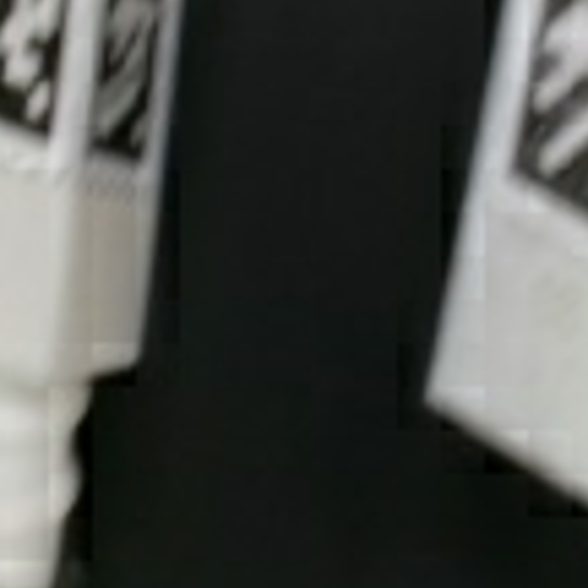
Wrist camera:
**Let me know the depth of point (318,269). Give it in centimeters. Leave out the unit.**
16.7

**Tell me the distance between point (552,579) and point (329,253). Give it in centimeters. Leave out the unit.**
5.4

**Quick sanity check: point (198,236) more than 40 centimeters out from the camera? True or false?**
false

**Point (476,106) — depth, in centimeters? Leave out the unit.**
15.8

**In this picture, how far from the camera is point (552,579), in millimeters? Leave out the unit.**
154

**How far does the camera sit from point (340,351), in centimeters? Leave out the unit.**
16.6

